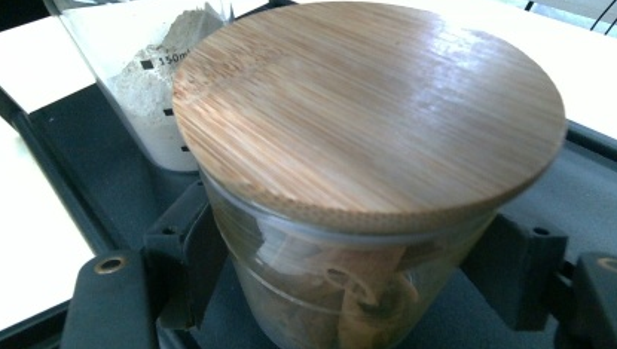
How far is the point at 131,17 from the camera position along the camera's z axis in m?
0.10

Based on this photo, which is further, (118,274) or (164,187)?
(164,187)

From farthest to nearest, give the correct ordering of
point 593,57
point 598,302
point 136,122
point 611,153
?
point 593,57 → point 611,153 → point 136,122 → point 598,302

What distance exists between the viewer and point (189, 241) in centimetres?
6.8

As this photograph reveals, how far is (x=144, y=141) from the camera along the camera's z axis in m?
0.15

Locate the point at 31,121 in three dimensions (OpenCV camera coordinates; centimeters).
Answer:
(-15.4, -3.0, 17.9)

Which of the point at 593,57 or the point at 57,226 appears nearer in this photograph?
the point at 57,226

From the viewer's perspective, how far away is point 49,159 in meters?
0.16

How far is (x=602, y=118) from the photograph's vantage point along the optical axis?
19.3cm

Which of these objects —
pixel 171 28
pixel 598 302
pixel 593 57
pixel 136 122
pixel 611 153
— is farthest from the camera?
pixel 593 57

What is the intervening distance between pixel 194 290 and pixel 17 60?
0.28 metres

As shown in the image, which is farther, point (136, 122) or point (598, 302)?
point (136, 122)

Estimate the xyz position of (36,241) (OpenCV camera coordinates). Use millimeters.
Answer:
(-125, 31, 147)

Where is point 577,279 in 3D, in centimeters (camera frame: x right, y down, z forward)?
(5.1, 2.0, 6.1)

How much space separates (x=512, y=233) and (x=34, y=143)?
8.27 inches

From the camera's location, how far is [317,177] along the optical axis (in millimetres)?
41

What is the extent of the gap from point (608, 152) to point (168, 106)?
20.4 centimetres

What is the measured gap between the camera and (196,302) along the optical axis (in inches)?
2.80

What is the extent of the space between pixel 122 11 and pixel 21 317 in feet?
0.41

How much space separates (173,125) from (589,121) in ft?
0.76

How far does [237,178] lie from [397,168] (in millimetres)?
20

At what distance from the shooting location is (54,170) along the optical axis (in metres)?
0.15

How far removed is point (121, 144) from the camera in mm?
172
